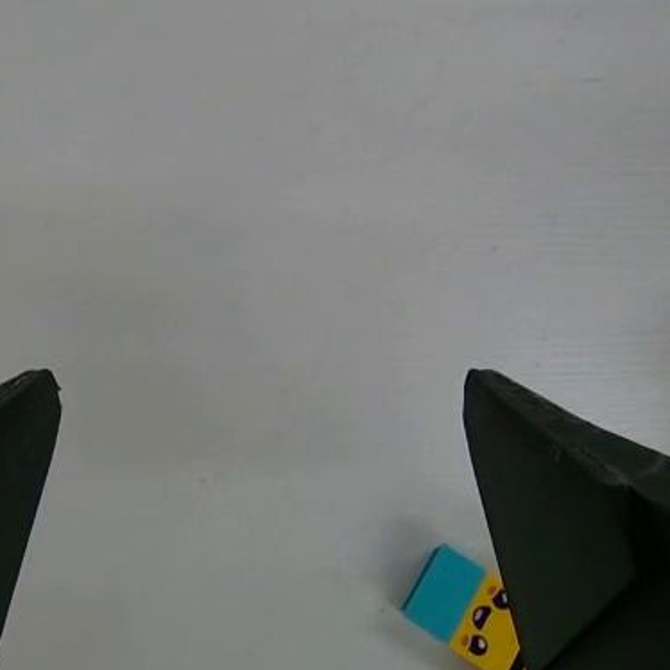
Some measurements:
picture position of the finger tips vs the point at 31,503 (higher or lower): higher
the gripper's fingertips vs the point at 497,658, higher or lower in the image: higher
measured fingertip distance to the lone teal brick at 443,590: 16.1 cm
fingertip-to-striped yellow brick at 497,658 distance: 17.5 cm
